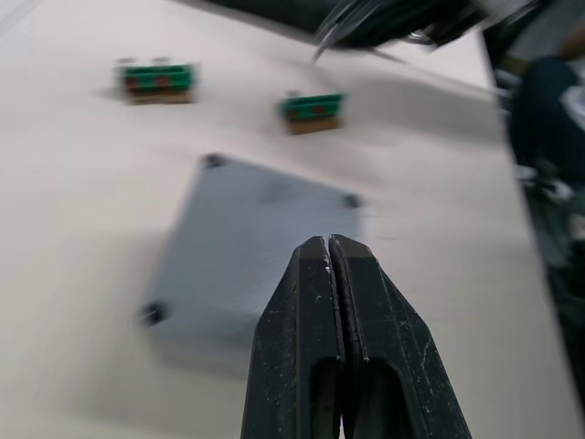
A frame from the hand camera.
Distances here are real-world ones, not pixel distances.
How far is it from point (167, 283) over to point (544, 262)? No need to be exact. 236 mm.
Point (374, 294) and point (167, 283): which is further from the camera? Point (167, 283).
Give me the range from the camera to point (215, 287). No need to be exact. 122 mm.
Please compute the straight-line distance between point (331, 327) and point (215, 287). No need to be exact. 69 mm.
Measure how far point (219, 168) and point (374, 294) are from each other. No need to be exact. 102 mm.
